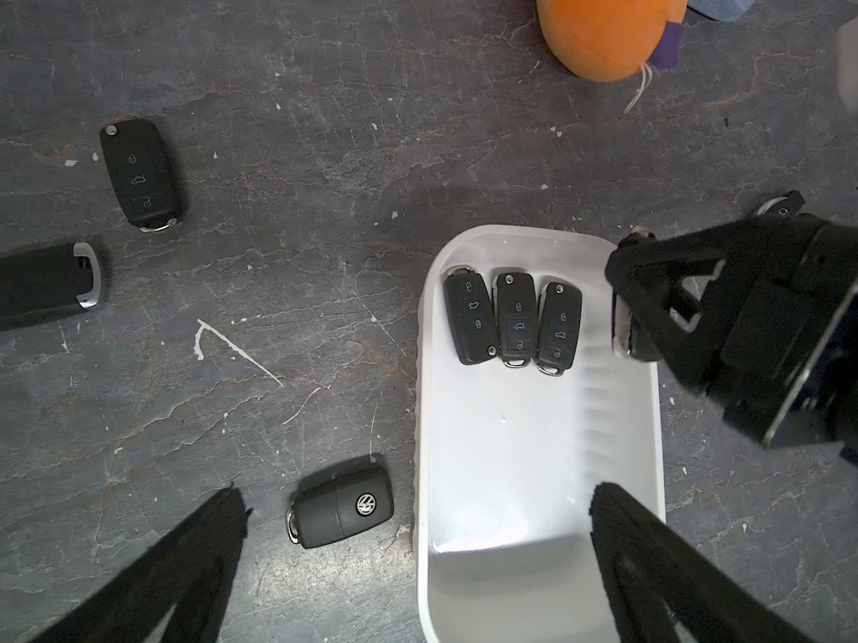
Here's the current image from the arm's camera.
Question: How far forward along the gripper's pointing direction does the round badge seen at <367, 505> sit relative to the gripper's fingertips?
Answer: 0.094 m

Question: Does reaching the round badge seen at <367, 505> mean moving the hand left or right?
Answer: left

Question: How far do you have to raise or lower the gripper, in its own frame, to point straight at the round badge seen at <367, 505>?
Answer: down 0.127 m

